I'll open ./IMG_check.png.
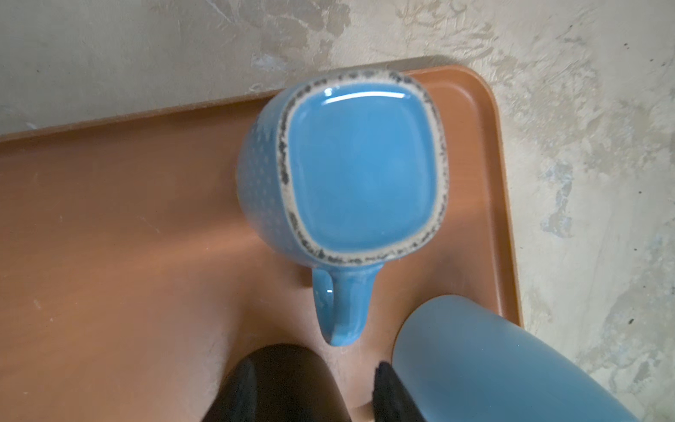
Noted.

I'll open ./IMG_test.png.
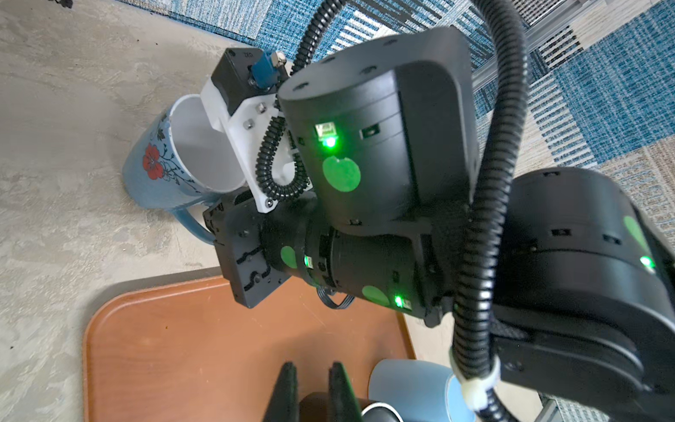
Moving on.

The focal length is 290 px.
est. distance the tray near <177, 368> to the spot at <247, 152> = 8.2 in
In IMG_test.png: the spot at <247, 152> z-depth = 7.0 in
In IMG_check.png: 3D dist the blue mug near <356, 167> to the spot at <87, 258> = 6.4 in
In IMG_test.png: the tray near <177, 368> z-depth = 10.1 in
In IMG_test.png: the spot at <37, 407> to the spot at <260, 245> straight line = 8.0 in
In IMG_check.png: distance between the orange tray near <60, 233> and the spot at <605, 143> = 15.2 in
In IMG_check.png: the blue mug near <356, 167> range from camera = 3.2 in
